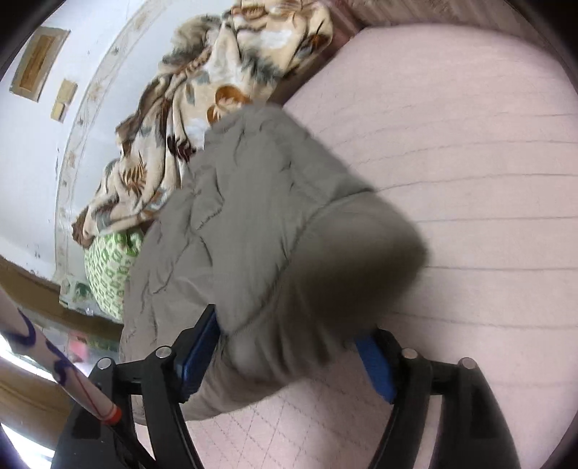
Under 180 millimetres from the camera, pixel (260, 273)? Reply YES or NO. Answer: YES.
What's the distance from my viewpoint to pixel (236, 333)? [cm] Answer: 9.3 centimetres.
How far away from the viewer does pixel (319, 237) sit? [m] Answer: 0.078 metres.
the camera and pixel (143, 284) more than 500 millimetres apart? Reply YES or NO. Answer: NO.
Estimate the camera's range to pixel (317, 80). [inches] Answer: 13.4 inches.
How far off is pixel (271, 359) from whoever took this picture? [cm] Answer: 8.6 centimetres.
